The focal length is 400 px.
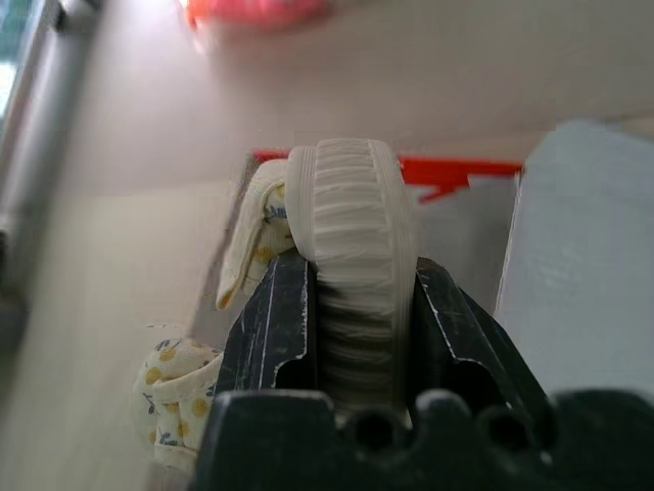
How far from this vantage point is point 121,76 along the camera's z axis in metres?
0.464

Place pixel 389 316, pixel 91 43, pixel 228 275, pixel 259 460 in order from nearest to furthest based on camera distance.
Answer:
pixel 259 460 → pixel 389 316 → pixel 228 275 → pixel 91 43

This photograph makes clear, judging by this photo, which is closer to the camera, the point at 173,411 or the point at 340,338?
the point at 340,338

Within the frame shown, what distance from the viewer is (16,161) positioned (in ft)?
1.521

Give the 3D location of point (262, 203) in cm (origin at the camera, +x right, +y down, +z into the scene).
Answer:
(-1.4, -0.9, 9.0)

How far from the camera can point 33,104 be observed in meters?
0.475

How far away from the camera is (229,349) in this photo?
63 mm

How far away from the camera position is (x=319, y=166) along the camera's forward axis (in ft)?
0.284

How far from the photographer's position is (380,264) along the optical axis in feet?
0.238

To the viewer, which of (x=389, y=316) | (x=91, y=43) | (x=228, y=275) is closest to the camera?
(x=389, y=316)

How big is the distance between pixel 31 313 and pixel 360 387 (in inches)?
18.27

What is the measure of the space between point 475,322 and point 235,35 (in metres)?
0.390

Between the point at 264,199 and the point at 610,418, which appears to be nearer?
the point at 610,418

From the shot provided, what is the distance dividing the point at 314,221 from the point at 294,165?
1.6cm

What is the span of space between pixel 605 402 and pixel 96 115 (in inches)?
21.19

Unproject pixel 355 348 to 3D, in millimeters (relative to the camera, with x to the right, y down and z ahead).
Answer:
(6, 19, 74)

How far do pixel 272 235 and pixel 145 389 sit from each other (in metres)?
0.069

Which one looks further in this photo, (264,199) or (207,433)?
(264,199)

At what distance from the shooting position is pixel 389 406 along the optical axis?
0.241ft

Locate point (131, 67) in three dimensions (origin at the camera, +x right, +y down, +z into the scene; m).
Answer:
(-0.221, -0.206, 0.460)

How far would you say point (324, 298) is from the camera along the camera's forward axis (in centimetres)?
7.5

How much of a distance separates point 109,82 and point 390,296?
0.521m

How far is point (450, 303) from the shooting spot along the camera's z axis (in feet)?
0.222
